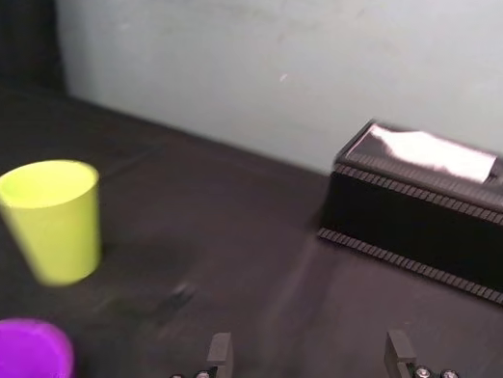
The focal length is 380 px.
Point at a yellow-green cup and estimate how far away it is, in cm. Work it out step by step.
Pixel: (36, 191)
Edge pixels: (31, 163), (92, 271)
Size in the image = √((92 − 31)² + (271 − 163)²) = 124 px
True size ≈ 9.6 cm
Distance from the camera = focal length × true size / size in the image = 380 × 9.6 / 124 = 29.4 cm
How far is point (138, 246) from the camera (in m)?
0.353
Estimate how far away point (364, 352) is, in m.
0.287
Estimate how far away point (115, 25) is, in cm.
86.1
